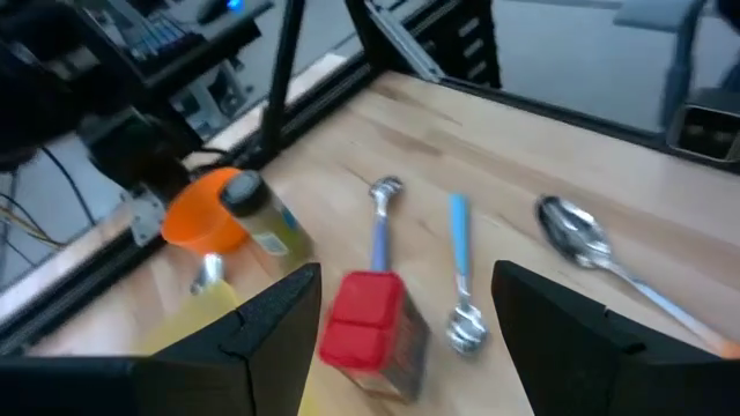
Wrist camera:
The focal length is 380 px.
### How wide does the hand have to open to take the red lid at (x=368, y=298) in cm? Just the number.
4.3

### What depth would a depth sensor at the camera report for the red lid at (x=368, y=298) in cm? Just the number.
24.6

